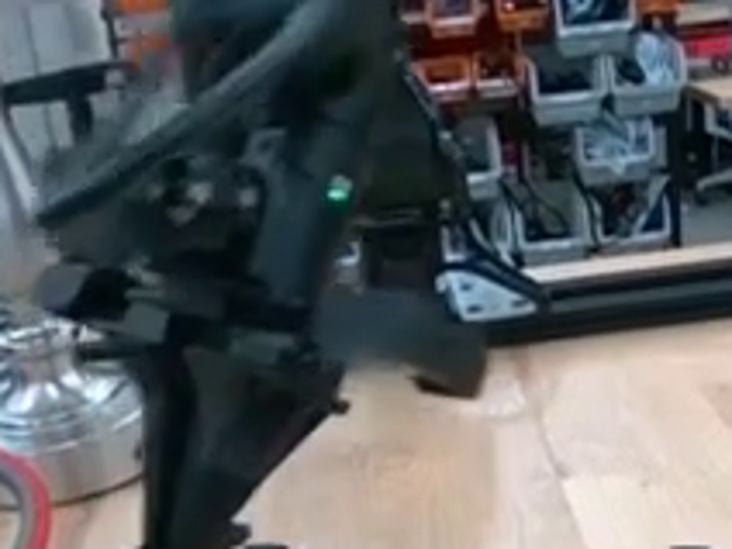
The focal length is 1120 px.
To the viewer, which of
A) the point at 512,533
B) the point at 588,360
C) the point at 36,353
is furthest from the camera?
the point at 588,360

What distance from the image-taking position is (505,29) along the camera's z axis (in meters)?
2.219

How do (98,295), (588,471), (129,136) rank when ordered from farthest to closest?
(588,471) → (98,295) → (129,136)

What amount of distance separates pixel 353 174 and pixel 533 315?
368mm

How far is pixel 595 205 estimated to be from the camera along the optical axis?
2305mm

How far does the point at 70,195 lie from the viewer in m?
0.345

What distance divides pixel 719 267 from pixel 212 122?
0.532m

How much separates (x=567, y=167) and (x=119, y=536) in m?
1.859

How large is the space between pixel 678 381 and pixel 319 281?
1.089ft

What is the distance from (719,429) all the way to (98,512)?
319mm

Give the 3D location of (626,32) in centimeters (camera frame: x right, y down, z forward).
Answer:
(49.4, -45.2, 217.8)

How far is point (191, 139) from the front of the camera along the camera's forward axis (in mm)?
331

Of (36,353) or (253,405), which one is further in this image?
(36,353)

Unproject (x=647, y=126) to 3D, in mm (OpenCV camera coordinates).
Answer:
(558, -289, 2263)

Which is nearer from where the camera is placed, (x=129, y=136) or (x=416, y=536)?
(x=129, y=136)

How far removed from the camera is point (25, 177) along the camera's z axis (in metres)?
0.588

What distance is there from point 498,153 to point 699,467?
1.794 metres

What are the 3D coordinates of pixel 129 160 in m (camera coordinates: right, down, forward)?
(-0.070, -0.033, 0.339)

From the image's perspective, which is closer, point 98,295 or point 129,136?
point 129,136

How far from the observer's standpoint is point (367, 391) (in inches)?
26.67

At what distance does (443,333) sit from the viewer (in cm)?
33.1

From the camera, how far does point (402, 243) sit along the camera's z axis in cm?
73.5

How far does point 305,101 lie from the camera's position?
0.361 m
